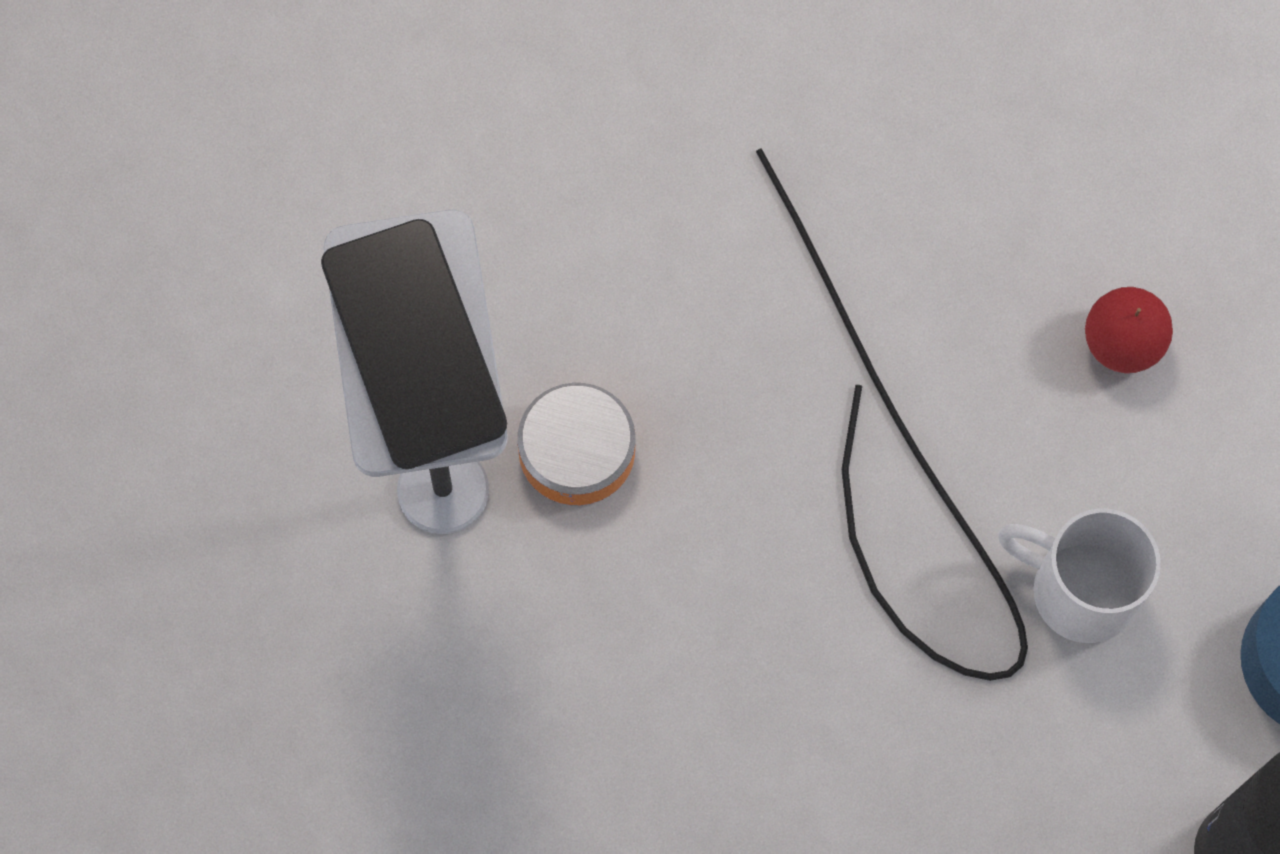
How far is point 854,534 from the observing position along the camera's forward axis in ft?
6.141

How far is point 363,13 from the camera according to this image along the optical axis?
2.014 m

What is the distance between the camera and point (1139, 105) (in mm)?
1995

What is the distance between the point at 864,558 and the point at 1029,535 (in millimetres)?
127

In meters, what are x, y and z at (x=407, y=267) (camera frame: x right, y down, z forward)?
(-0.144, -0.099, 1.607)

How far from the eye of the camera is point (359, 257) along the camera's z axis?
1.609 m

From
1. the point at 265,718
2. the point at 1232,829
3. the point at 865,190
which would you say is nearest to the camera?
the point at 1232,829

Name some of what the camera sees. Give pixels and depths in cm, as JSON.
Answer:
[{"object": "phone", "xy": [413, 344], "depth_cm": 159.0}]

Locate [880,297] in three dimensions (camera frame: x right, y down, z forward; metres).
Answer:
(0.180, -0.097, 1.939)

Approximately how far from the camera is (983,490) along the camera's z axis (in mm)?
1890

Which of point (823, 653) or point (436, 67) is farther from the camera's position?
point (436, 67)

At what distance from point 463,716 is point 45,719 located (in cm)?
29.3

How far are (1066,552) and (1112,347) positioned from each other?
0.152 meters

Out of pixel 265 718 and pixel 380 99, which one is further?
pixel 380 99

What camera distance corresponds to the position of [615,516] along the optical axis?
1.880 metres

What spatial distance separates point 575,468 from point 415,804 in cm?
26.2

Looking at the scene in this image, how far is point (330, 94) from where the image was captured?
1.990 meters

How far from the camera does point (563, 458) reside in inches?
73.11
